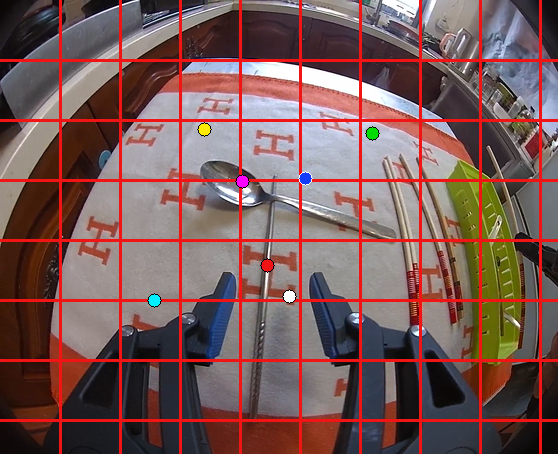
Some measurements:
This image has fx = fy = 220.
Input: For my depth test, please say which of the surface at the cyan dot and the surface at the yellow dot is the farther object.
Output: The surface at the yellow dot.
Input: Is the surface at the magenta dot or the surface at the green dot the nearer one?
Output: The surface at the magenta dot.
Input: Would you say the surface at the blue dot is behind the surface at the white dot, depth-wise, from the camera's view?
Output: Yes.
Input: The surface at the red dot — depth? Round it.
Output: ~17 cm.
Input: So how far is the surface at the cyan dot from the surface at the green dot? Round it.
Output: ~34 cm.
